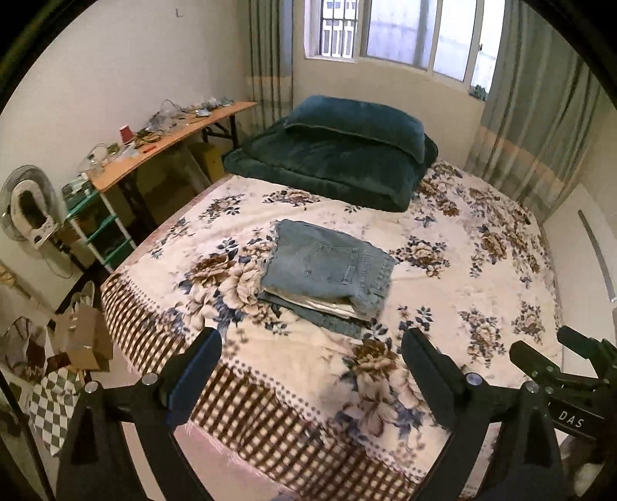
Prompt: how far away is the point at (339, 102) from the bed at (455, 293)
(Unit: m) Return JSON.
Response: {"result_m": 1.044}

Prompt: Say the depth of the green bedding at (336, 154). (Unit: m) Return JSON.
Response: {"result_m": 0.941}

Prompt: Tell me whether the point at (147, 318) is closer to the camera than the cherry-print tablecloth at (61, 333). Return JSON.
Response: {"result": null}

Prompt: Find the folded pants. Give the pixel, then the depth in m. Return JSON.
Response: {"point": [330, 272], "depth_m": 0.559}

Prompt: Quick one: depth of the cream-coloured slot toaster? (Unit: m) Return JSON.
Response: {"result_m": null}

